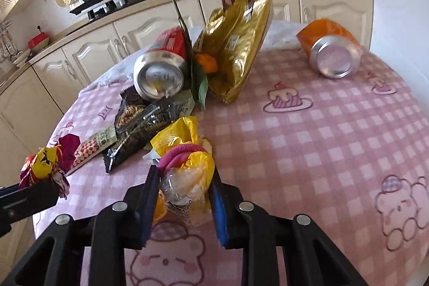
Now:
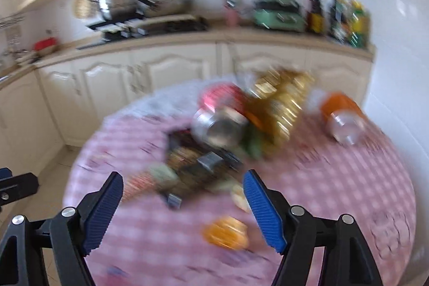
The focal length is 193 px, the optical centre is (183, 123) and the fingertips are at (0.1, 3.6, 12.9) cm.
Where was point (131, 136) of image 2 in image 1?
[92, 104]
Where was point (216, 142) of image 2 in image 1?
[151, 90]
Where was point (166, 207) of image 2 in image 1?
[105, 170]
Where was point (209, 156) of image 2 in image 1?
[148, 108]
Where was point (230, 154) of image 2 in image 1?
[170, 102]
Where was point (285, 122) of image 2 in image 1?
[240, 56]
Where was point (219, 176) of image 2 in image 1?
[157, 129]
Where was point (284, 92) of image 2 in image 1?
[241, 23]
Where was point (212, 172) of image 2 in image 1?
[148, 125]
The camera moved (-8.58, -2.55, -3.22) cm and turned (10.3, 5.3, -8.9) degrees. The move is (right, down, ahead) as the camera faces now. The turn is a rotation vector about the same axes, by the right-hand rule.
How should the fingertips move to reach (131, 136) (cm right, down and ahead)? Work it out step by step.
In image 1: (92, 104)
Lens distortion: too large to triangulate
Depth ≈ 31.3 cm
Right of the camera ≈ -8.7 cm
Down from the camera ≈ 2.2 cm
Offset = (right, down, depth) − fingertips = (-8.7, 2.2, 31.3) − (0.1, 3.6, 12.9) = (-8.8, -1.4, 18.4) cm
If I closed now, would that point be between the fingertips? no
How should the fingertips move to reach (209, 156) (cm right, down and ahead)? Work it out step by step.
In image 1: (148, 108)
Lens distortion: small
With the camera's turn undone = (148, 108) rotated by (-10.3, -5.3, 8.9) degrees = (129, 136)
Disparity in x = 129 − 209 = -80 px
Pixels from centre = 129 − 183 = -54 px
Depth = (focal length × move right − pixels from centre × move ahead) / disparity = (193 × (-8.58) − (-54) × (-3.22)) / (-80) = (-1655.94 − 173.88) / (-80) = -1829.82 / (-80) = 22.9 cm
Right of the camera ≈ 3.1 cm
Down from the camera ≈ 4.1 cm
Offset = (right, down, depth) − fingertips = (3.1, 4.1, 22.9) − (0.1, 3.6, 12.9) = (3.0, 0.5, 10.0) cm
If I closed now, would that point be between the fingertips? no
